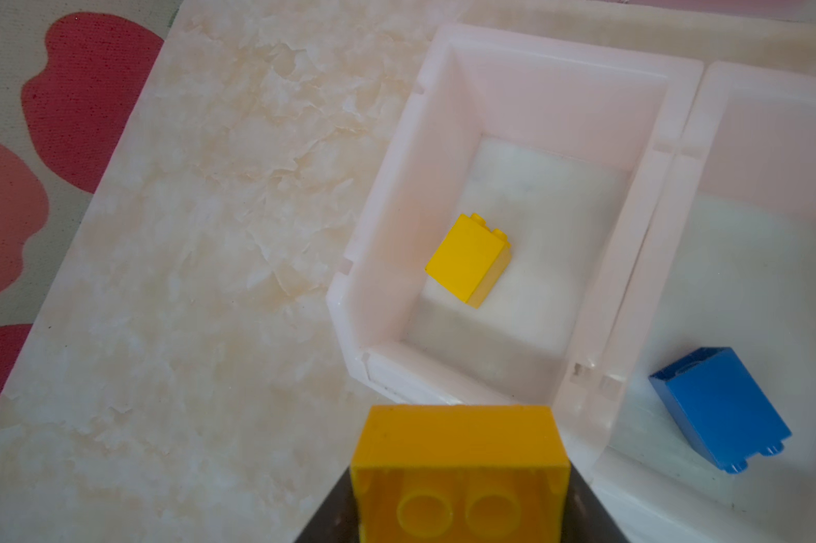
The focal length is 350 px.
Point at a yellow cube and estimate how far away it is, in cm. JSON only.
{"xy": [470, 260], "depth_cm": 19.5}
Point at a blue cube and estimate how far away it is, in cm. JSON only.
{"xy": [720, 408], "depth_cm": 15.1}
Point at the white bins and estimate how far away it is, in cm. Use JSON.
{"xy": [677, 158], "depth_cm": 13.1}
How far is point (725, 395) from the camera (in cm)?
15.1
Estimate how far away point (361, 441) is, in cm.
8.0
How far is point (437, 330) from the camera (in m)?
0.227
